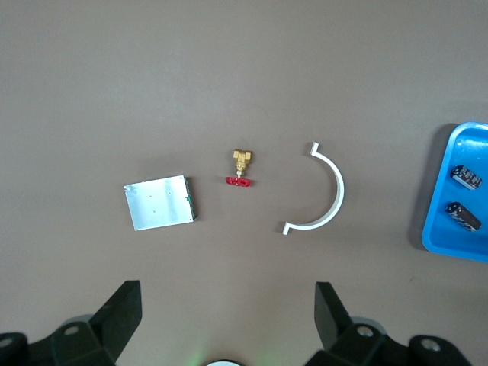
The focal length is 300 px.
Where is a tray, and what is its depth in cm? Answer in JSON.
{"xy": [444, 236], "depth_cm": 61.1}
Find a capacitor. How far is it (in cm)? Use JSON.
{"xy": [456, 210], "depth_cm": 57.9}
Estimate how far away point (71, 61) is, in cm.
60.7
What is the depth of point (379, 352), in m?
0.096
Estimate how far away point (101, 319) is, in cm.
11.5
